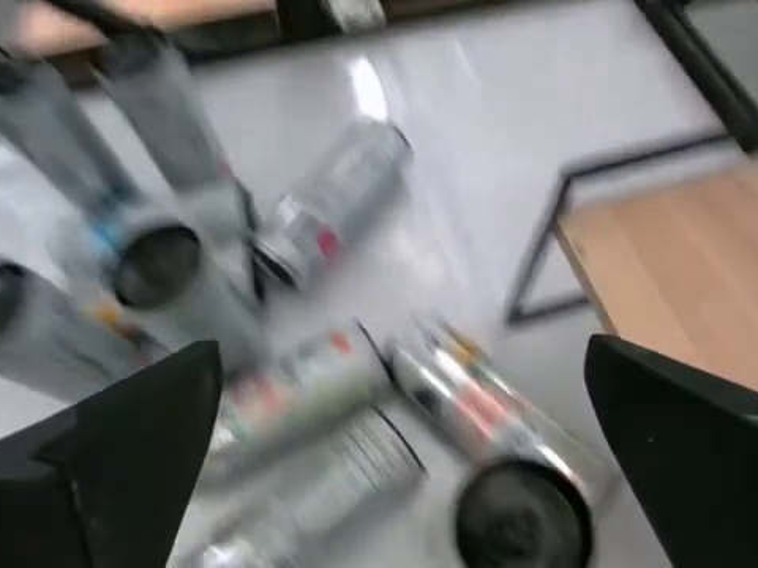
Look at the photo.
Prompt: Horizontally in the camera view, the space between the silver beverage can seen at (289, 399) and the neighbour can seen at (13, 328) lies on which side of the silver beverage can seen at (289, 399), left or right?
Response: left

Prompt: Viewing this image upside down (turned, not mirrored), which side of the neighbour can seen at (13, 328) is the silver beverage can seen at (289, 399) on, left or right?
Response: left

